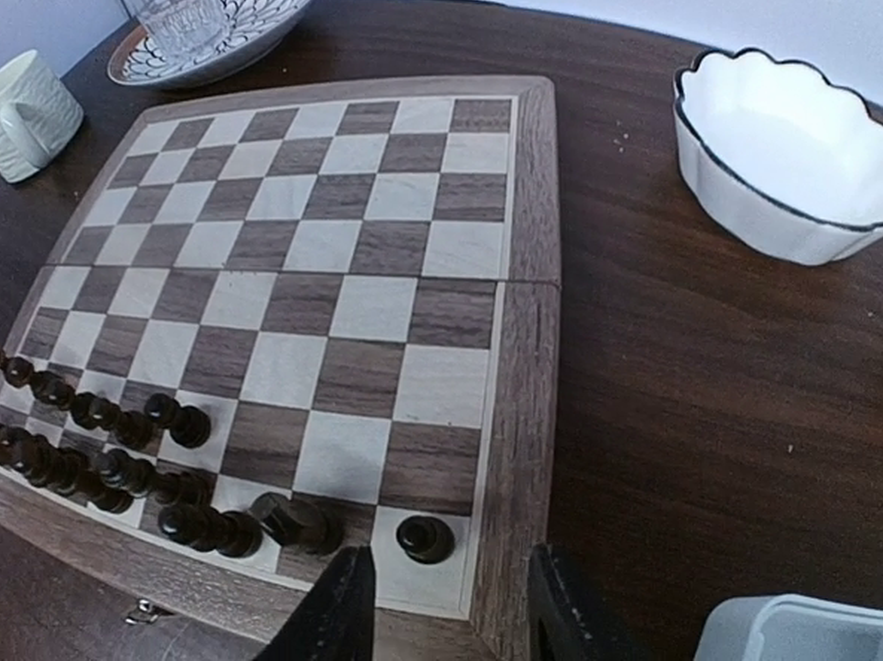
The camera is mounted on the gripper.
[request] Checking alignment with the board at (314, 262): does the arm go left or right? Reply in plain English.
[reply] To bring the tool in line with the board at (314, 262), nudge it left.
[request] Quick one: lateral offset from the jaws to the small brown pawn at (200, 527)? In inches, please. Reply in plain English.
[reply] The horizontal offset in the image from the tool tip to the small brown pawn at (200, 527) is 2.8 inches to the left.
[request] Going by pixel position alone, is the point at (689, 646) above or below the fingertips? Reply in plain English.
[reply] The point at (689, 646) appears below the fingertips in the photo.
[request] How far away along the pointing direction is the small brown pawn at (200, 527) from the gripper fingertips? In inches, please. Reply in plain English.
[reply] Depth-wise, along the approach, the small brown pawn at (200, 527) lies in front of the fingers by 0.9 inches.
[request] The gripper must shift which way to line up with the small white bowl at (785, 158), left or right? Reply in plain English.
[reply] To reach the small white bowl at (785, 158), the hand has to go right.
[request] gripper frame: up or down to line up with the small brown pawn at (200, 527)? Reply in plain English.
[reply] In gripper coordinates, pointing straight at the small brown pawn at (200, 527) requires the gripper to move down.
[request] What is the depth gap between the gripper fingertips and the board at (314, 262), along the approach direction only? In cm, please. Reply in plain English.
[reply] For the fingertips to be even with the board at (314, 262), the arm must advance 13.5 centimeters.
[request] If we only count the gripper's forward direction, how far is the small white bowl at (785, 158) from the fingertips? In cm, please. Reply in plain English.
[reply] The approach-axis offset between the TCP and the small white bowl at (785, 158) is 18.7 centimeters.
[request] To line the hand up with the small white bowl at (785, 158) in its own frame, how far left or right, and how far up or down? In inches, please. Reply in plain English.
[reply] To line the gripper up with the small white bowl at (785, 158) in its own frame, it should move 7.6 inches to the right and 2.6 inches up.
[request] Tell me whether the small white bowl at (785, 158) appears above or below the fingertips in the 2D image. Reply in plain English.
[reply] The small white bowl at (785, 158) appears above the fingertips in the 2D image.
